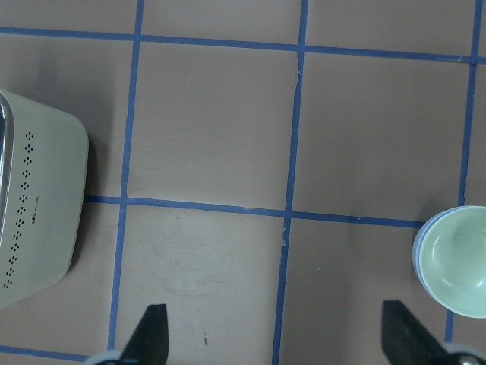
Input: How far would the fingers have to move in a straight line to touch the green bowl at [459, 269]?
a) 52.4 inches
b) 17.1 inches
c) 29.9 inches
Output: b
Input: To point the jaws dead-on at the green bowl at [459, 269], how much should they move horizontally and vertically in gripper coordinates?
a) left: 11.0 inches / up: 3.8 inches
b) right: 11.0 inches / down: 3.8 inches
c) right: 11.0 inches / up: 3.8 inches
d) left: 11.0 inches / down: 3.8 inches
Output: b
